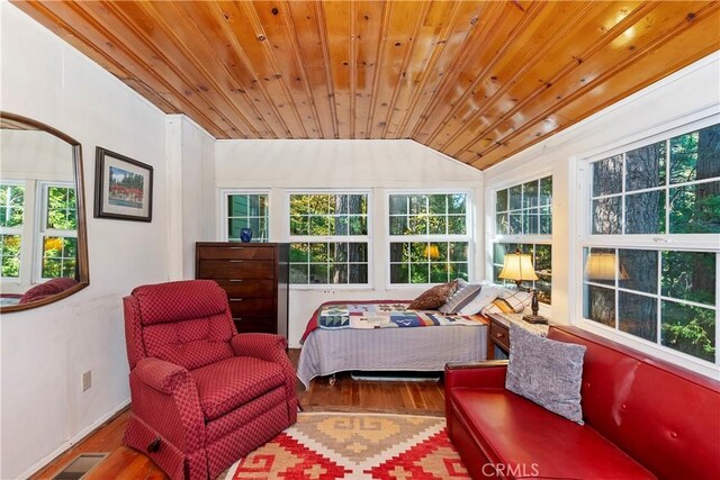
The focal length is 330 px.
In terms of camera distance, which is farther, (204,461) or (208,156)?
(208,156)

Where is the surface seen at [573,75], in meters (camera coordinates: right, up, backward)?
(1.19, 0.92, -1.82)

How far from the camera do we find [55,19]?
170cm

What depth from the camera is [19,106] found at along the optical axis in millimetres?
1657

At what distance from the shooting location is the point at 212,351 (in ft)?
7.30

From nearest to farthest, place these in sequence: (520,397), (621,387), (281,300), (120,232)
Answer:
(621,387), (520,397), (120,232), (281,300)

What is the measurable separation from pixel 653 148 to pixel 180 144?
137 inches

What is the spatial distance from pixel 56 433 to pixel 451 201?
3.86 meters

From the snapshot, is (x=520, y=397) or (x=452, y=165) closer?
(x=520, y=397)

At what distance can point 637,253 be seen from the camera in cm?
188

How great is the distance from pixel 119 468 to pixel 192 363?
60 cm

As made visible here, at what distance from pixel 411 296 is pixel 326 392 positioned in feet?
5.39

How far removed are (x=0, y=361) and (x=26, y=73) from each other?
1445 mm

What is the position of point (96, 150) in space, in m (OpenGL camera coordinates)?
(-1.74, 0.59, -2.15)

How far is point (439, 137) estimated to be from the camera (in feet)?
11.2

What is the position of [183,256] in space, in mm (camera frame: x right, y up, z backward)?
(-1617, -155, -2994)

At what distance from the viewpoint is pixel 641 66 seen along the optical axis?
159 cm

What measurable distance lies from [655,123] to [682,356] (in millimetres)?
1190

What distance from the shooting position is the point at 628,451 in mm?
1333

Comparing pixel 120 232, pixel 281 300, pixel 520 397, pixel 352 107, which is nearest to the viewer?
pixel 520 397

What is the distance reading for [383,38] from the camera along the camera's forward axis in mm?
1805

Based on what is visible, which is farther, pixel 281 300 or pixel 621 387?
pixel 281 300

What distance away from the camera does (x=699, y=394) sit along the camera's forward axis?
116 cm
